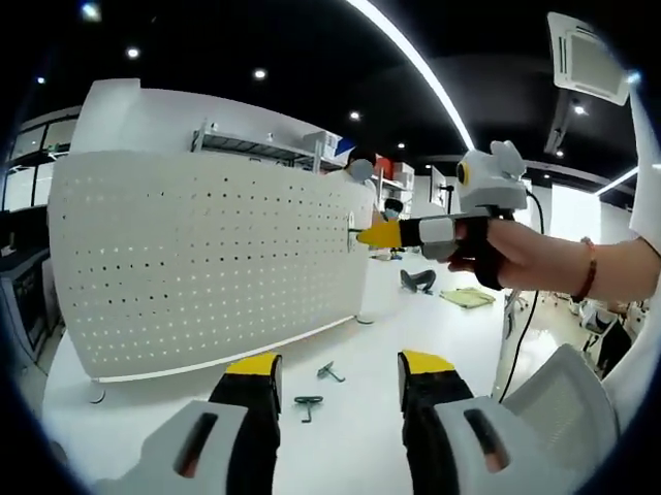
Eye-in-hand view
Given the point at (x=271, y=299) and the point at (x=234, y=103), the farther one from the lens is the point at (x=234, y=103).
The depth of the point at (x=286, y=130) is 9.5 ft.
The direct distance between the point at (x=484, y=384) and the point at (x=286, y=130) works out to 11.6 ft.
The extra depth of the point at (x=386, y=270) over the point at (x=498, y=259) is 3.5 ft.
